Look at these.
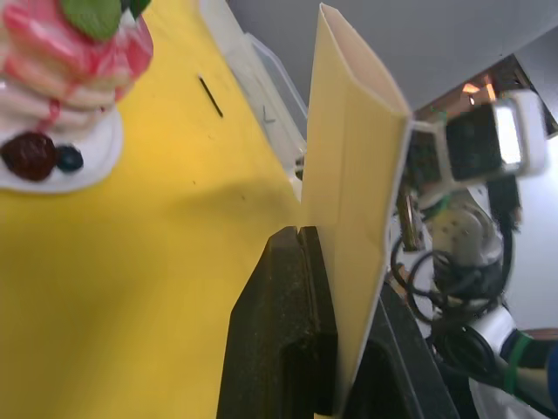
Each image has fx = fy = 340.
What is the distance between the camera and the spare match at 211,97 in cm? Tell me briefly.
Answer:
Approximately 36.8 cm.
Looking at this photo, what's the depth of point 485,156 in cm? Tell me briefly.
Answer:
It's roughly 19.1 cm from the lens.
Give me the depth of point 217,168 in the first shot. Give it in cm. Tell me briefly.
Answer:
Roughly 30.7 cm.
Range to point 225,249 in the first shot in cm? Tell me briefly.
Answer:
I'd say 25.6 cm.
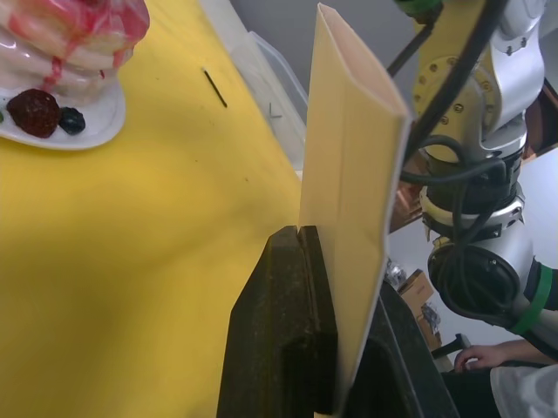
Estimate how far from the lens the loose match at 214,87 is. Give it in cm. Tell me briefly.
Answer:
About 38.1 cm from the camera.
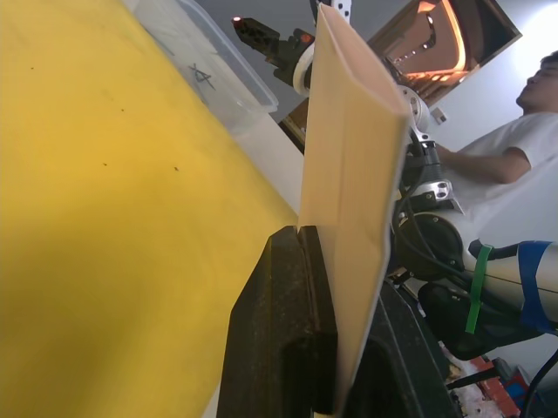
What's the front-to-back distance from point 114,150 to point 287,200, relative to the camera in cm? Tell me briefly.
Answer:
by 22.3 cm
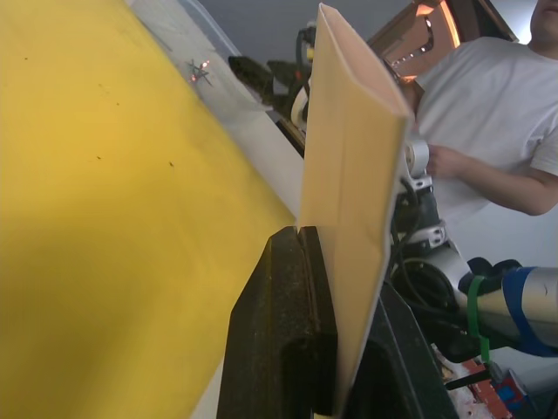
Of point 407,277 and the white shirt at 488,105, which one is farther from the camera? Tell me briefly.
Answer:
The more distant is the white shirt at 488,105.
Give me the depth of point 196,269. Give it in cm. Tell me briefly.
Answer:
Approximately 24.2 cm.
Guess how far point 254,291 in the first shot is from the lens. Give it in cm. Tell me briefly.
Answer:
Somewhere near 6.5 cm.
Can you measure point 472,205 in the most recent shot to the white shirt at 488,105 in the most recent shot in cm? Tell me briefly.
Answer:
Just about 27.2 cm.
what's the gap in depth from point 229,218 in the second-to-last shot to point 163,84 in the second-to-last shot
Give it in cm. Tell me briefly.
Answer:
5.7 cm, approximately.
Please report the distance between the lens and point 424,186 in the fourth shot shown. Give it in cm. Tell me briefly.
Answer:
Roughly 35.6 cm.
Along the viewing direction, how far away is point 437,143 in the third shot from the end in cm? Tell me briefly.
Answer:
Estimated at 23.5 cm.
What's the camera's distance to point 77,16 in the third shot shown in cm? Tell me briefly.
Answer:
Depth: 31.5 cm.
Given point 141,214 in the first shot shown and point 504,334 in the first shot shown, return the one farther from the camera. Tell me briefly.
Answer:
Point 504,334 in the first shot shown.
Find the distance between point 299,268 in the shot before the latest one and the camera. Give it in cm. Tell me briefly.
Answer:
Somewhere near 6.7 cm.
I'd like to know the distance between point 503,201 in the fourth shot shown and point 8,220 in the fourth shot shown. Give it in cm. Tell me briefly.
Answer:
Around 102.2 cm, point to point.
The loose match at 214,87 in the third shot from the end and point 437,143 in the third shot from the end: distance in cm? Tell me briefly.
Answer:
Around 25.0 cm.
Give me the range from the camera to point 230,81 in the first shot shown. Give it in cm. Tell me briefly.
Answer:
I'd estimate 44.8 cm.
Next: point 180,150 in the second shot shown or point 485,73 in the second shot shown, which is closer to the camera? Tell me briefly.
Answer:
That's point 485,73 in the second shot shown.
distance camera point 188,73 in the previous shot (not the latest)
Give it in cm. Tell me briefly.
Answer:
Somewhere near 44.6 cm.
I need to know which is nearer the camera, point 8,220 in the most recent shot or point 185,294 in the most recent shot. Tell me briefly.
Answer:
The nearer one is point 8,220 in the most recent shot.
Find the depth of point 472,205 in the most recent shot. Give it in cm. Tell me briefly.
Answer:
Point 472,205 in the most recent shot sits about 96.5 cm away.
